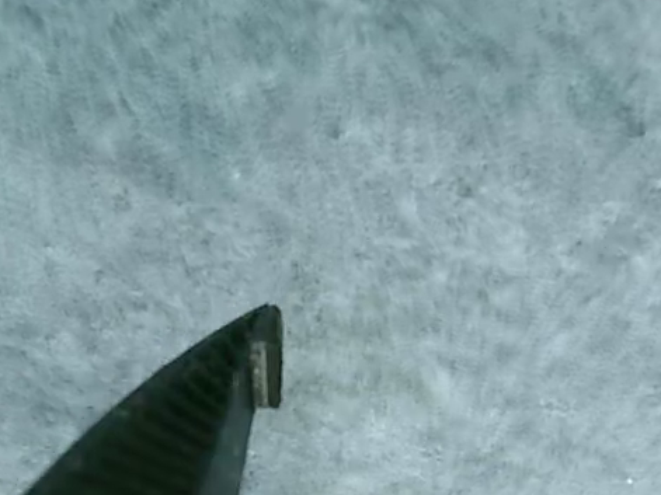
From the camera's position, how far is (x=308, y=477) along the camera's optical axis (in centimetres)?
18.8

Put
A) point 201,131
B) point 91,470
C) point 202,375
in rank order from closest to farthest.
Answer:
point 91,470, point 202,375, point 201,131

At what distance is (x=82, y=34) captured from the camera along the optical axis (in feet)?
0.430

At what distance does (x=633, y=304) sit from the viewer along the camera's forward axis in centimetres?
15.7

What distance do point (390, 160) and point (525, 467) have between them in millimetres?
101

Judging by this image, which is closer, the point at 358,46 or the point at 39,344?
the point at 358,46

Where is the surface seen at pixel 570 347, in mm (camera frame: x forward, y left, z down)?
(163, -61, 25)

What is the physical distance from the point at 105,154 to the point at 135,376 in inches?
2.45

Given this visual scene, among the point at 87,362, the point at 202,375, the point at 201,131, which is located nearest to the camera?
the point at 202,375

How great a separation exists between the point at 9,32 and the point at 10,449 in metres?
0.118

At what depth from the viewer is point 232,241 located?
152 millimetres

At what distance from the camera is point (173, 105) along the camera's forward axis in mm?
137

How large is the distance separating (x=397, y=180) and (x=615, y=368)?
7.8 cm

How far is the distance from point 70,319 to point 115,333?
0.038ft

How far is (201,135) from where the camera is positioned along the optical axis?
0.140 m

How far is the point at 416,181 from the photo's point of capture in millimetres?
143

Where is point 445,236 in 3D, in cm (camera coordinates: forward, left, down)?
(15.0, -2.7, -0.3)

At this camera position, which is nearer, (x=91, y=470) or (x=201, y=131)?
(x=91, y=470)

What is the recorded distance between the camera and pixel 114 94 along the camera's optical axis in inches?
5.38

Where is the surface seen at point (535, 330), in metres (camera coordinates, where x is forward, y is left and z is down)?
(0.161, -0.052, 0.021)

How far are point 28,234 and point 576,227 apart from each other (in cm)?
12.9

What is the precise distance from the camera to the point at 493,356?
0.545ft

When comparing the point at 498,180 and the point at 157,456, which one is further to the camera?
the point at 498,180
